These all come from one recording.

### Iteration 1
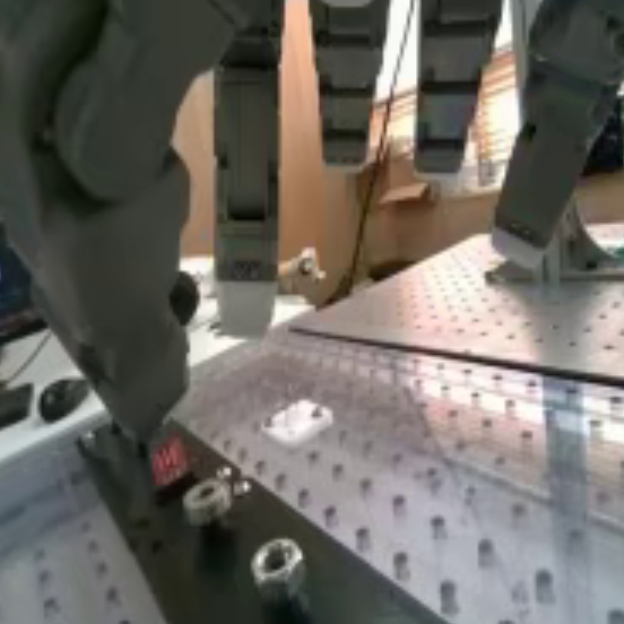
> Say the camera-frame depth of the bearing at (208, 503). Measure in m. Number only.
0.225
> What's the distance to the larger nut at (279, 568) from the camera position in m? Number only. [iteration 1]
0.180
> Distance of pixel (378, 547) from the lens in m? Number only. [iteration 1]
0.204

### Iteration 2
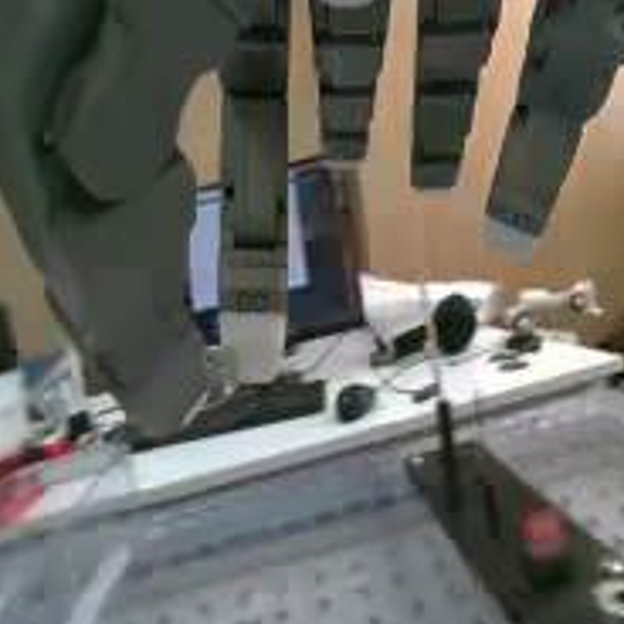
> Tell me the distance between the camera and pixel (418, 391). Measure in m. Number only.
0.835
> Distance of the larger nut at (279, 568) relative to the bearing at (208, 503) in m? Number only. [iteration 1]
0.058
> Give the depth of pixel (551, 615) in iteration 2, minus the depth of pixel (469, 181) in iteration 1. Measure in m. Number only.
-2.742
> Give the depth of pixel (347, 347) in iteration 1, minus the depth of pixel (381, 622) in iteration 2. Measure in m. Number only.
0.205
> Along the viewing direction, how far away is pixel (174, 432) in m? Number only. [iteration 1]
0.356
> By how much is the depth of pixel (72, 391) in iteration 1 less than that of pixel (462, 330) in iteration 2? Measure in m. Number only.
0.298
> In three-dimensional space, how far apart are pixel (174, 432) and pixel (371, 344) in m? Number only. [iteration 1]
0.196
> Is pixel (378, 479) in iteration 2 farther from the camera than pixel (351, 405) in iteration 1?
yes
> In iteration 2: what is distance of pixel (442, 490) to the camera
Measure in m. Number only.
0.351
